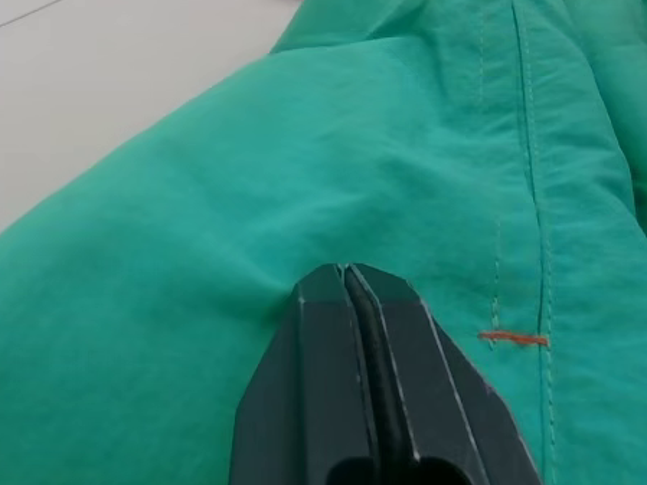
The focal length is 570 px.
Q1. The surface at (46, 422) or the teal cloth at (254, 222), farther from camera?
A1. The teal cloth at (254, 222) lies farther out.

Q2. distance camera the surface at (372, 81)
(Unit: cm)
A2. Somewhere near 14.2 centimetres.

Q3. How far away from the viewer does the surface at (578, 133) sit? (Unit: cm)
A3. The surface at (578, 133) sits about 13.6 centimetres away.

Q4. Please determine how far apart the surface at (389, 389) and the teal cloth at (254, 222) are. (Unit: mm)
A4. Looks like 49 millimetres.

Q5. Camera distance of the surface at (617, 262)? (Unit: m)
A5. Approximately 0.109 metres.

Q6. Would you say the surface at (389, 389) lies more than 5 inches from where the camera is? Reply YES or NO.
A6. NO.

